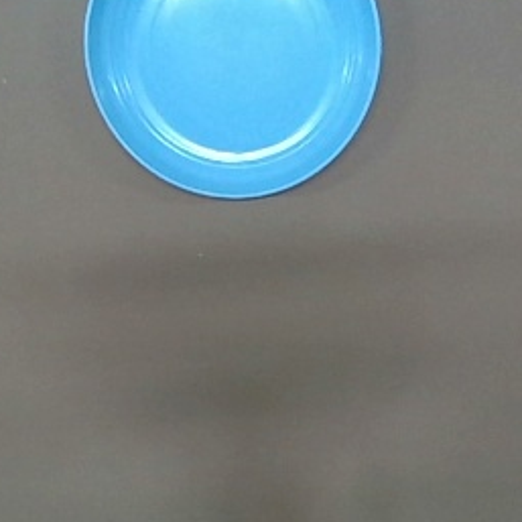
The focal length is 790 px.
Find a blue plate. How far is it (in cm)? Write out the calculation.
Location: (232, 19)
Edges: (86, 43), (380, 43)
Apparent size = 380 - 86 = 294 px
Physical size ≈ 19.6 cm
Distance = focal length · physical size / apparent size = 790 · 19.6 / 294 = 52.7 cm
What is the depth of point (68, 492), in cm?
66.0
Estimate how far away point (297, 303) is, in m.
0.606
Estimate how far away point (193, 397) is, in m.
0.631
